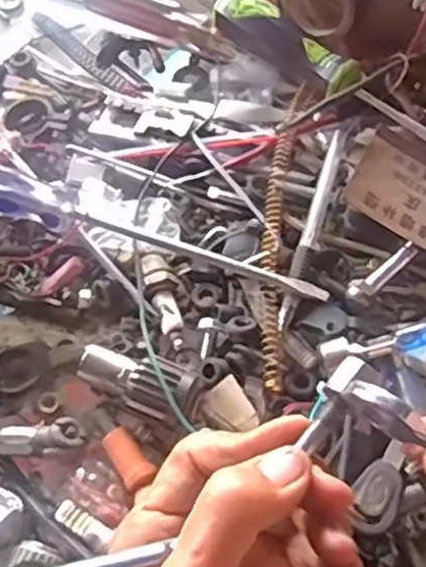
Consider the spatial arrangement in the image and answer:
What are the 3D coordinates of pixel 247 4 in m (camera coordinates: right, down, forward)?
(0.022, -0.175, 0.435)

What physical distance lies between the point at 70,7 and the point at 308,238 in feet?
0.843

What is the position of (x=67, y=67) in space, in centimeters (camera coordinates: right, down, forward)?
(-9.6, -14.6, 47.8)

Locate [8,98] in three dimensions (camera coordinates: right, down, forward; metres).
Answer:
(-0.130, -0.120, 0.460)

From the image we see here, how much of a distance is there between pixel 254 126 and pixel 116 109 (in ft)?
0.288

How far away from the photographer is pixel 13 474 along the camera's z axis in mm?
353

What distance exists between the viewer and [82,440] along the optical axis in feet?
1.138

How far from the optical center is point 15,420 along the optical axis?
366 mm

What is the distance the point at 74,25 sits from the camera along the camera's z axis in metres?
0.497

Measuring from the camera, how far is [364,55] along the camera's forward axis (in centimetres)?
45.6

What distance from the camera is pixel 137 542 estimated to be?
0.254 metres

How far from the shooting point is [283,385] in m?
0.362

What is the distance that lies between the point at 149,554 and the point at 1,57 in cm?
36.5

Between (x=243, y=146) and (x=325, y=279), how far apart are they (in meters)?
0.099

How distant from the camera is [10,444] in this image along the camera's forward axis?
0.347 m

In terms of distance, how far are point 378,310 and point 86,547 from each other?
18.5cm

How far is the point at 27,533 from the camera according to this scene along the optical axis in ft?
1.107
